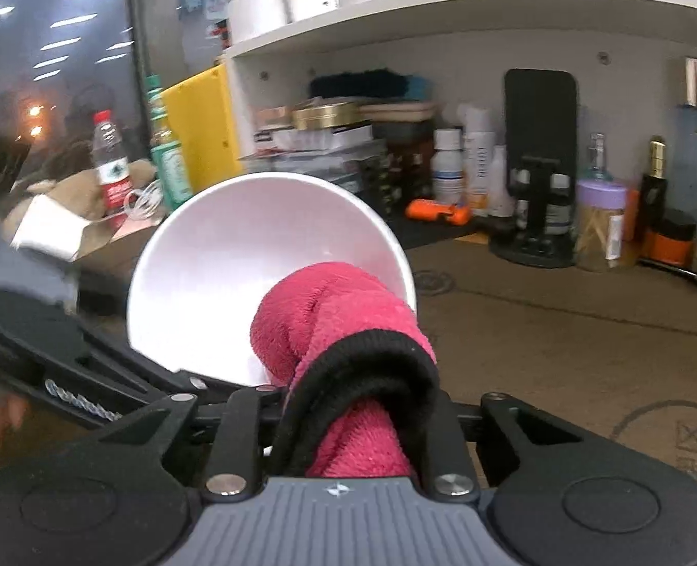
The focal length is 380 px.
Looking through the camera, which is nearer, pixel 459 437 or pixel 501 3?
pixel 459 437

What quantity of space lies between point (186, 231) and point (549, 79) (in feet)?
0.978

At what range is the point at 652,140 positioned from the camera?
0.291 meters

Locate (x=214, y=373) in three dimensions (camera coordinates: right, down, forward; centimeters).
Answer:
(-6.5, 4.4, 17.7)

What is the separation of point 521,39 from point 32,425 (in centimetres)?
59.1

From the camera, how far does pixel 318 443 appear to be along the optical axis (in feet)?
0.248

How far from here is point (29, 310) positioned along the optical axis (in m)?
0.106

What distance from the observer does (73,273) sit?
0.178m

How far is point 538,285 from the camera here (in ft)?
0.914

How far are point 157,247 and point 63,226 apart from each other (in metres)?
0.543

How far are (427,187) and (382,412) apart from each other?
40.3 centimetres

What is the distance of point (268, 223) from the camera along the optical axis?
190 mm

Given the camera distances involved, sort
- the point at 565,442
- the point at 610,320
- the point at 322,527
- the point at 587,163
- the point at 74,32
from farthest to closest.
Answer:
the point at 74,32, the point at 587,163, the point at 610,320, the point at 565,442, the point at 322,527

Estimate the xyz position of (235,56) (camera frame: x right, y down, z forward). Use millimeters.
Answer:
(-146, -297, 427)

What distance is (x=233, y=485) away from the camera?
2.19 inches

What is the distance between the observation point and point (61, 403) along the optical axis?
0.315 feet

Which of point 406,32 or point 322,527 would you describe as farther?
point 406,32

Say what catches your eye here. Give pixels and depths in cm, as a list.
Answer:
- black phone stand (540, 162): 29.1 cm
- white shelf (509, 13): 27.4 cm
